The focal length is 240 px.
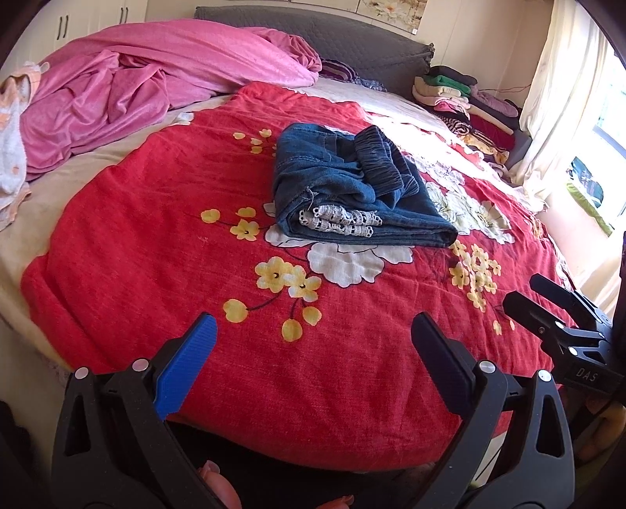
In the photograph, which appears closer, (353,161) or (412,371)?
(412,371)

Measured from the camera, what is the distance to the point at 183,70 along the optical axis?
0.41 metres

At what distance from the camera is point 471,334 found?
0.577 ft

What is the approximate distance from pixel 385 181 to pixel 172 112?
53.0cm

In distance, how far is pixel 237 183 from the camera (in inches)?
9.50

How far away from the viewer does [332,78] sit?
141.4 centimetres

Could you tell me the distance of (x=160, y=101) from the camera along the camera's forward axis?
34.6 cm

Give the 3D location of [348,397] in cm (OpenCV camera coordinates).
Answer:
(2.3, 9.4, 13.1)

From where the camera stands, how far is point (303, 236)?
0.20m

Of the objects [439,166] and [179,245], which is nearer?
[179,245]

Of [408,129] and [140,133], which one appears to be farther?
[408,129]

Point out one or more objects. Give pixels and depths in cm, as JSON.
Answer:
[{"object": "crumpled pink blanket", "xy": [149, 86], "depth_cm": 33.8}, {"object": "red flowered blanket", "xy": [196, 251], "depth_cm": 16.9}]

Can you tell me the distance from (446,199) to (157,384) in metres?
0.41

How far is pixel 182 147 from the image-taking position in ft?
0.84

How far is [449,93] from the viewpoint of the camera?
1.32 m

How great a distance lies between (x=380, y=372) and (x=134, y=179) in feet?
0.95

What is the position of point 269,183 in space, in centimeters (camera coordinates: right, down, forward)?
(-4.6, -7.1, 25.1)

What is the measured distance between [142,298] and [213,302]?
2.08 inches
